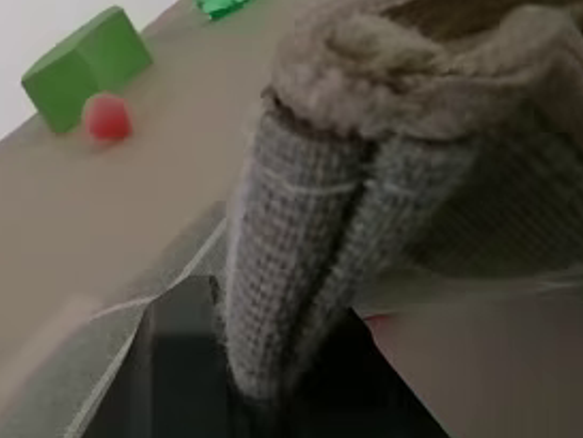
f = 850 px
1. Looking at this photo, is point (13, 135) or point (310, 268) farther from where the picture was taken?
point (13, 135)
2. Where along the depth axis is point (33, 88), counting from the camera, in mm?
600 millimeters
3. Judging from the image, how far is point (33, 88) from point (13, 135), in mm?
108 millimeters
